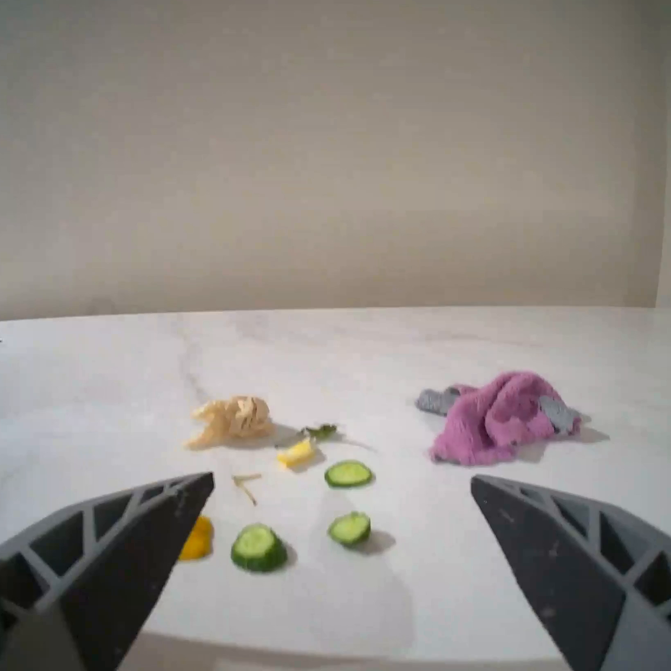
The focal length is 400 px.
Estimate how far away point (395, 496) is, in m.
0.251
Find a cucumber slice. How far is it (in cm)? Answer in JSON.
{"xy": [257, 551], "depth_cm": 19.3}
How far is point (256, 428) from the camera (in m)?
0.317
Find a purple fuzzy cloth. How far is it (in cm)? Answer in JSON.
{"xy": [493, 419], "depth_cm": 29.5}
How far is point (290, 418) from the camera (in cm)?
37.1
